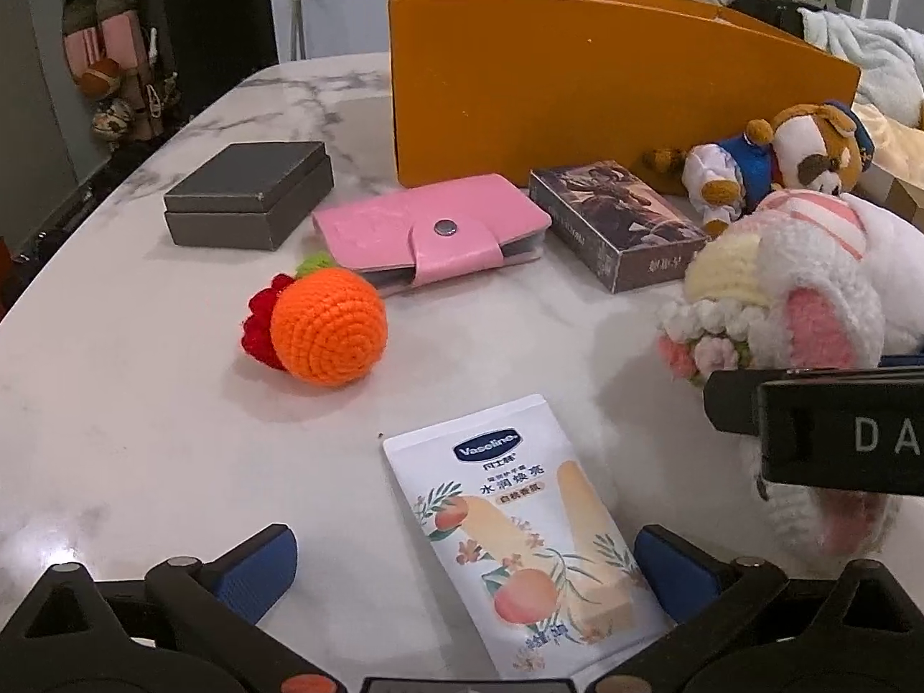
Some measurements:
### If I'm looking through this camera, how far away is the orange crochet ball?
about 17.0 centimeters

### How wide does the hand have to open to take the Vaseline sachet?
about 5.2 centimeters

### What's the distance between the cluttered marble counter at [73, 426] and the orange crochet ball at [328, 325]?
about 12.8 centimeters

